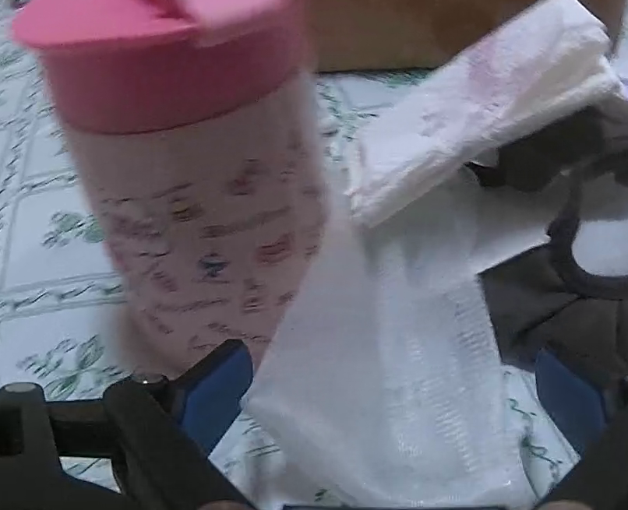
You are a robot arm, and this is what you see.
**Question:** Which is the far one, the spot at <149, 93> or the spot at <83, 247>?
**Answer:** the spot at <83, 247>

**Question:** Which is the far one, the spot at <116, 414> or the spot at <535, 265>?
**Answer:** the spot at <535, 265>

**Question:** Which is the far one, the spot at <319, 35> or the spot at <192, 258>?
**Answer:** the spot at <319, 35>

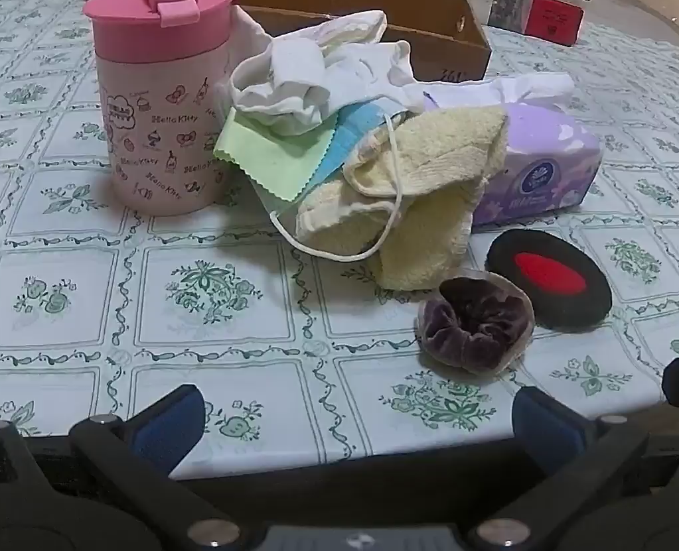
**Question:** Which is the far one, the spot at <545, 325> or the spot at <658, 241>?
**Answer:** the spot at <658, 241>

**Question:** Which is the far one, the spot at <652, 122> or the spot at <212, 284>?
**Answer:** the spot at <652, 122>

**Question:** Which is the far one, the spot at <0, 54> or the spot at <419, 141>?
**Answer:** the spot at <0, 54>

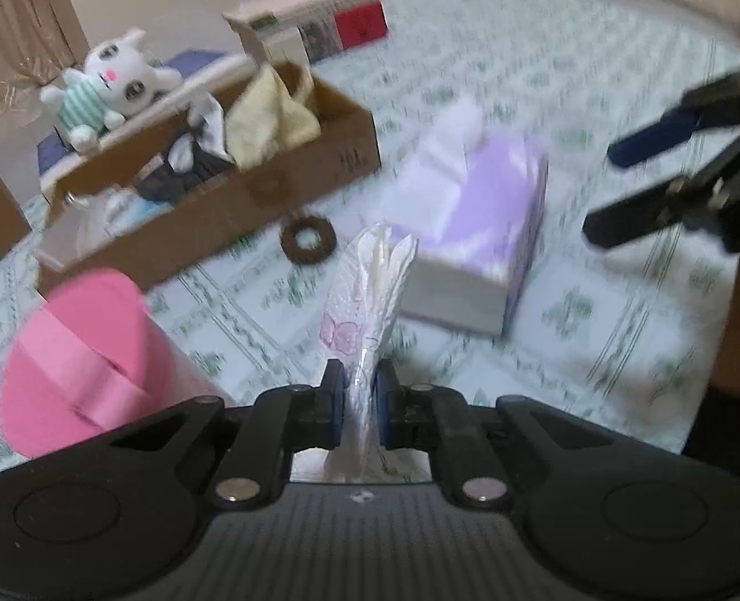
**Question:** Which is the far one, the spot at <442, 239> or the spot at <508, 69>?
**Answer:** the spot at <508, 69>

**Question:** Which is the far one, the spot at <65, 249> or the spot at <419, 306>?
**Answer:** the spot at <65, 249>

**Question:** Which is the far one, the spot at <266, 308> or the spot at <506, 286>?
**Answer:** the spot at <266, 308>

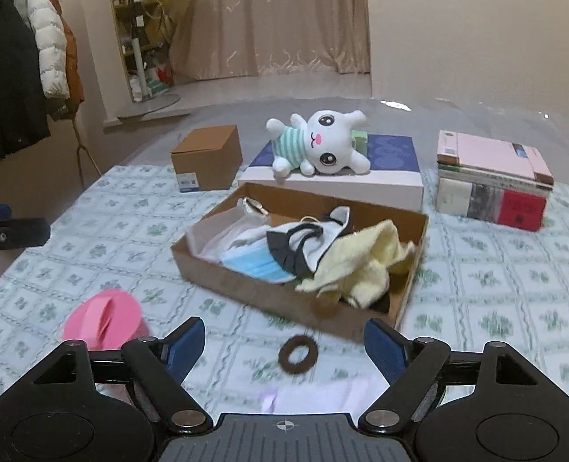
**Question:** Which is the far one, the spot at <191, 67> or the spot at <486, 135>?
**Answer:** the spot at <191, 67>

**Question:** Which is the far one, the spot at <340, 88> or the spot at <283, 136>?
**Answer:** the spot at <340, 88>

**Question:** Which is the far one, the spot at <36, 49> or the spot at <111, 371>?
**Answer:** the spot at <36, 49>

